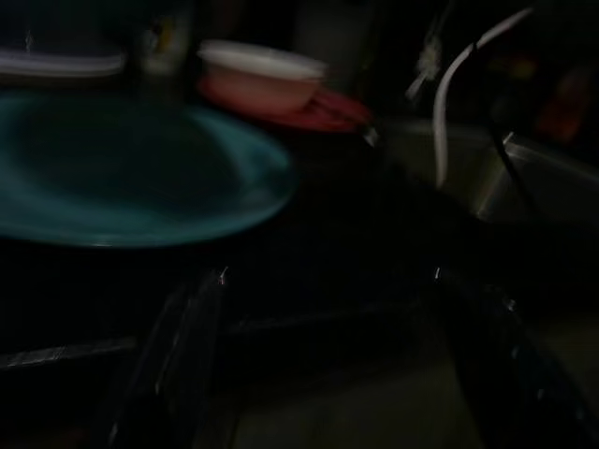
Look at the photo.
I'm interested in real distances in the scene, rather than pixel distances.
From the spot at pixel (x=255, y=145) to the spot at pixel (x=268, y=178) it is 5 centimetres.
The distance from the camera to the spot at pixel (x=499, y=184) comes out to 81 centimetres.
The distance from the camera to the spot at pixel (x=99, y=344) comes out to 13 centimetres.
The spot at pixel (x=68, y=350) sits 13 centimetres from the camera.
The estimated distance from the spot at pixel (x=344, y=123) to the spot at pixel (x=68, y=350) is 36 centimetres.
For the spot at pixel (x=344, y=123) versus the spot at pixel (x=501, y=299), the deeper object is the spot at pixel (x=344, y=123).
A string stretched from the spot at pixel (x=501, y=299) to the spot at pixel (x=99, y=344) would measure 13 centimetres.
